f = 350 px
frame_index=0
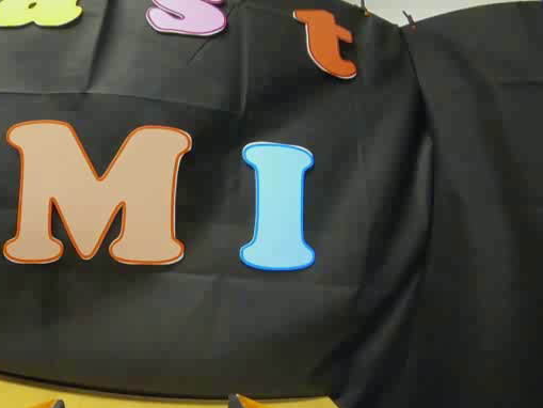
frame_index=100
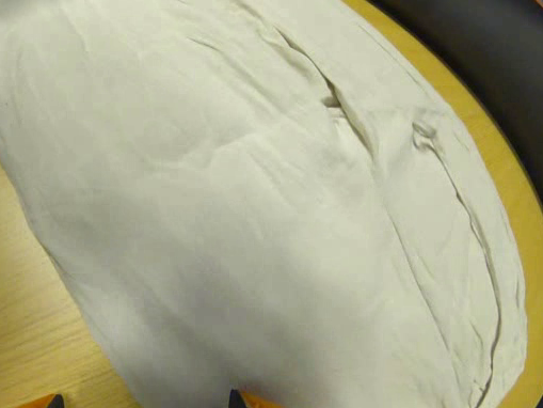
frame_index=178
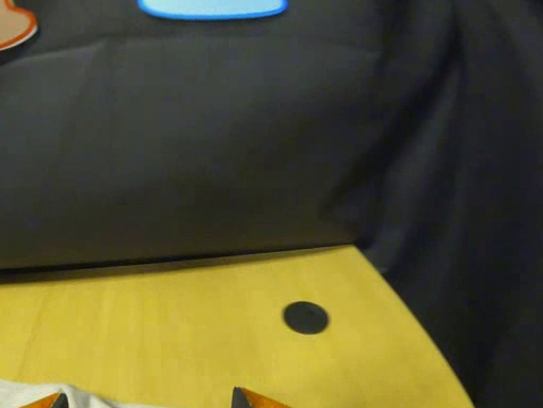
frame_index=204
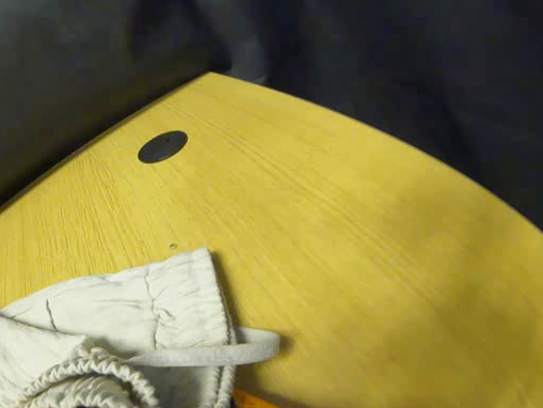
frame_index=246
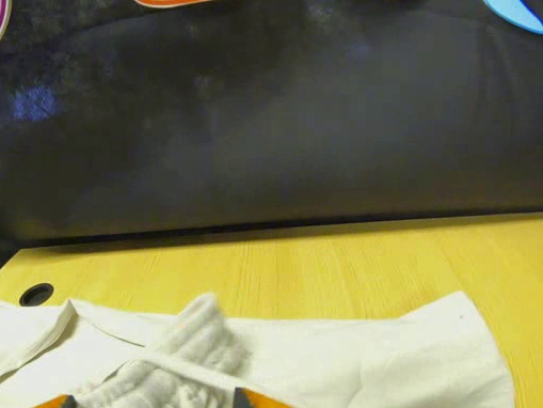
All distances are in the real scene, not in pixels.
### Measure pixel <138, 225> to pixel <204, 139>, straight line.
Best guess: 15.4 centimetres.

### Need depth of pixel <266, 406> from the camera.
11.3 centimetres or so.

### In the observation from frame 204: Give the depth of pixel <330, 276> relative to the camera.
19.3 centimetres, roughly.

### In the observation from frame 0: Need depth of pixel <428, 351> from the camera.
63.8 centimetres.

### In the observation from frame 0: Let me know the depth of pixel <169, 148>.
Maybe 58.5 centimetres.

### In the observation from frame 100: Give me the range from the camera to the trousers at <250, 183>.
The camera is 17.6 centimetres from the trousers at <250, 183>.

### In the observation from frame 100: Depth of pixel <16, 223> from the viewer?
12.2 centimetres from the camera.

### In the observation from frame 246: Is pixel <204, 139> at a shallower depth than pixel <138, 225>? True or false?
True.

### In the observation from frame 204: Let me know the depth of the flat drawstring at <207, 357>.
Somewhere near 13.0 centimetres.

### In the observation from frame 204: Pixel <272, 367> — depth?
Somewhere near 15.5 centimetres.

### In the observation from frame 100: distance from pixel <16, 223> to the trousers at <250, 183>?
Best guess: 11.8 centimetres.

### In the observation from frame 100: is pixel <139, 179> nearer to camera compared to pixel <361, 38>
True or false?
True.

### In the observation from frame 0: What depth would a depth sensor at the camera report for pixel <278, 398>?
Estimated at 61.6 centimetres.

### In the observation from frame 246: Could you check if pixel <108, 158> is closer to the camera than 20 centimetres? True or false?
False.

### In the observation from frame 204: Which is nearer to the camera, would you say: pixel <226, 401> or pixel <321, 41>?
Pixel <226, 401> is the nearer one.

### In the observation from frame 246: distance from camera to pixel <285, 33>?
Pixel <285, 33> sits about 29.8 centimetres away.

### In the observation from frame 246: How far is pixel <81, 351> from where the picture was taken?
Looks like 24.0 centimetres.

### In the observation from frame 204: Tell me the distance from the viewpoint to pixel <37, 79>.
Around 27.0 centimetres.

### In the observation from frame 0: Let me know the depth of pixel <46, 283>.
47.9 centimetres.

